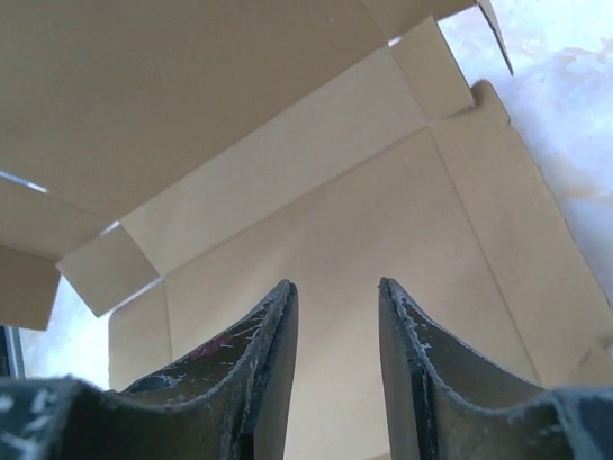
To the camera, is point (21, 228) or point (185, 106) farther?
point (21, 228)

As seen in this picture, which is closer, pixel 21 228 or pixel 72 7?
pixel 72 7

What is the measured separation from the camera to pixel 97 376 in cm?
45.1

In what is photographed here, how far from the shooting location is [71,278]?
0.434 meters

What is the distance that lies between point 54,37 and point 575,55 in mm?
303

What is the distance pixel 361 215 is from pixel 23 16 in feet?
0.735

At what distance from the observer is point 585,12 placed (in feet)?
0.964

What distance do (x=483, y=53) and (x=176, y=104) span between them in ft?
0.699

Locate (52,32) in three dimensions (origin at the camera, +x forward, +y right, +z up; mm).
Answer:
(265, -133, 104)

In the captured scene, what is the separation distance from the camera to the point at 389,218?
12.83 inches

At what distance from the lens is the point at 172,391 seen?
70mm

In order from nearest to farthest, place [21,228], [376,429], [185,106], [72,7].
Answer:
[72,7], [376,429], [185,106], [21,228]

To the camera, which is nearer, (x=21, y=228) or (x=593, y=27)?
(x=593, y=27)

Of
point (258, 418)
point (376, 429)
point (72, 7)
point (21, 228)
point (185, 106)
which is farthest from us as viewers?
point (21, 228)

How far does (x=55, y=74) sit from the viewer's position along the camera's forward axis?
0.949 feet

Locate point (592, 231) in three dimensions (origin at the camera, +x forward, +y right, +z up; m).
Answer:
(0.246, 0.153, -0.001)

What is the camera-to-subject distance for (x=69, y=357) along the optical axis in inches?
19.27

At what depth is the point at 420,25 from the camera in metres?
0.286

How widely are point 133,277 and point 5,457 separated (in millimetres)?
419

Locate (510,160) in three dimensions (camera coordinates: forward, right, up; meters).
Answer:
(0.278, 0.121, 0.041)

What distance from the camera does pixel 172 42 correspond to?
282mm

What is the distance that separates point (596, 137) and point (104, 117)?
0.990 feet

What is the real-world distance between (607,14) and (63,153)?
1.203 ft
